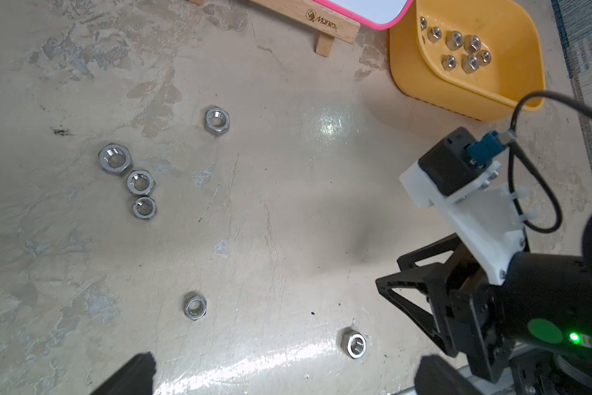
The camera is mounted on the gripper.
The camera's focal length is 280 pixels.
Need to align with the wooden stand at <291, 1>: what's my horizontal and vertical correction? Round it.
Right by 0 cm / up by 14 cm.
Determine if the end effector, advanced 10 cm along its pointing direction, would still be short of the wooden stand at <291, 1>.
Yes.
